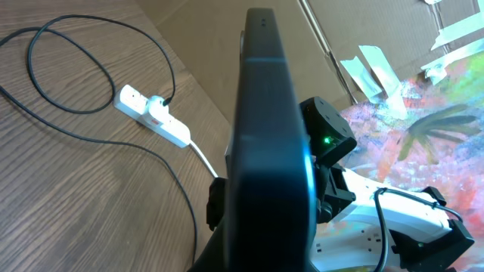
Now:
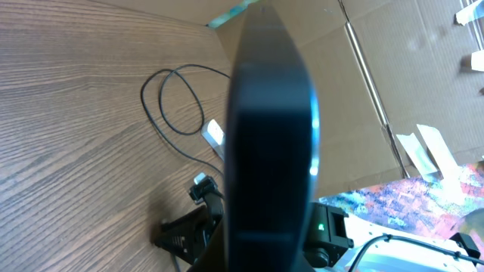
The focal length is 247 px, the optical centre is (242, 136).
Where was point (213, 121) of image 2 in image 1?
[128, 86]
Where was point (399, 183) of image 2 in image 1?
[349, 111]
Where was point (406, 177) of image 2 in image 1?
[354, 104]
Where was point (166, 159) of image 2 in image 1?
[64, 151]
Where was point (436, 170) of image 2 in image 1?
[381, 90]
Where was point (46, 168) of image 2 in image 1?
out of view
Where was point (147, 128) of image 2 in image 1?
[15, 120]
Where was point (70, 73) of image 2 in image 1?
out of view
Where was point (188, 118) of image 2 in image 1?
[89, 90]
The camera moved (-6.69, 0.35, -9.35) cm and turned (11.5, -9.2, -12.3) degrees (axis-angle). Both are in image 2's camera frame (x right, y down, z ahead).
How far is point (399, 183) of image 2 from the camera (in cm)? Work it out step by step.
Same point in image 1: (349, 111)
Lens distortion: small
Without the rotation = (349, 111) rotated by (-11.5, 9.2, 12.3) degrees = (399, 191)
Parallax in y = 191 - 183 = 8 px, too small to triangulate
Depth by eye ≈ 92.3 cm
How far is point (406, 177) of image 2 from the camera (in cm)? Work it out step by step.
Same point in image 1: (354, 104)
Lens distortion: small
Without the rotation = (354, 104) rotated by (-11.5, 9.2, 12.3) degrees = (406, 184)
Parallax in y = 184 - 177 = 7 px, too small to triangulate
Depth by eye ≈ 89.4 cm
